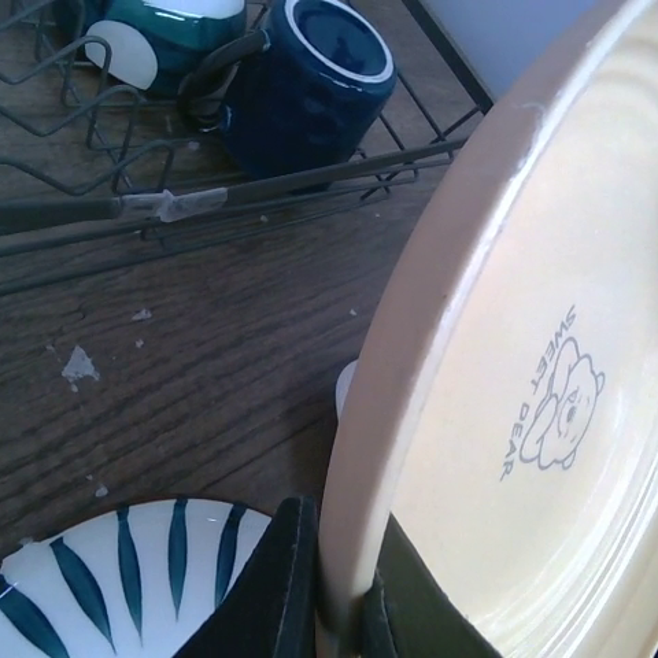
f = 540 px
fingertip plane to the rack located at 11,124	23.3 centimeters
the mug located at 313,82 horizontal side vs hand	left
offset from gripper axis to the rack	17.2 centimeters left, 5.4 centimeters up
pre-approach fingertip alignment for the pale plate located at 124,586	8.2 centimeters left, 10.7 centimeters down
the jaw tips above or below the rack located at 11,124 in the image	below
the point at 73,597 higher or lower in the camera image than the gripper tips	lower
